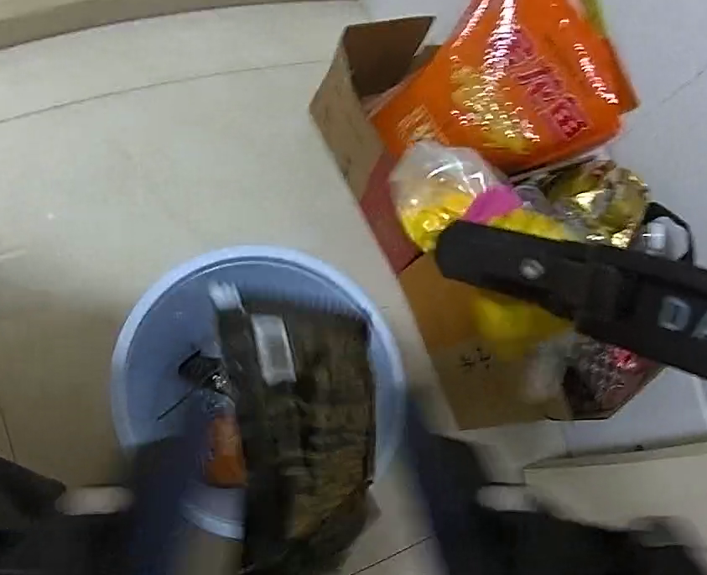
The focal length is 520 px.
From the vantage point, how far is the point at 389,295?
78.2 cm

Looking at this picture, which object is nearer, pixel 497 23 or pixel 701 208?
pixel 701 208

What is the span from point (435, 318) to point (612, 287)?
63.9 centimetres

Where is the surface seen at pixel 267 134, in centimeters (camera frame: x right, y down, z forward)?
(-13.5, -24.5, 79.5)

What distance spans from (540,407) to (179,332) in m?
0.425

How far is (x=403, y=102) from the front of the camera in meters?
0.681

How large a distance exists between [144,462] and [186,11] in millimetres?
933

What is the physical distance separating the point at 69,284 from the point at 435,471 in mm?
659

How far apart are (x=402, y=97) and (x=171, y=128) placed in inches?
14.03

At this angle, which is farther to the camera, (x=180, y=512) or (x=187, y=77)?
(x=187, y=77)

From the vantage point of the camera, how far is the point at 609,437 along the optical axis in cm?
73.0

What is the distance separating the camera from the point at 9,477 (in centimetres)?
18.0

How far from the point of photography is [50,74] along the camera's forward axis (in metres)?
0.692

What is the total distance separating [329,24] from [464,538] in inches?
39.69

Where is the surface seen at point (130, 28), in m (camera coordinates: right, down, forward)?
(-0.385, -0.458, 0.767)

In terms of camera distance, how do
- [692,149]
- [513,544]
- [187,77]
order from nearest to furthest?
1. [513,544]
2. [692,149]
3. [187,77]

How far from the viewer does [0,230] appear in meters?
0.601

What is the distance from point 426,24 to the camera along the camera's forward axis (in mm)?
749

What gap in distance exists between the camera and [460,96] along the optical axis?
2.055ft

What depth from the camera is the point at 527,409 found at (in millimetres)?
605

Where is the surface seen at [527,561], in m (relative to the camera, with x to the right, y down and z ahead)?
(0.028, 0.043, 0.070)

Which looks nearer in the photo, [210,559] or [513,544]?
[513,544]

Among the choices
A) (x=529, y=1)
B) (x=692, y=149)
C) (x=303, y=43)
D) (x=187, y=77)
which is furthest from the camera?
(x=303, y=43)
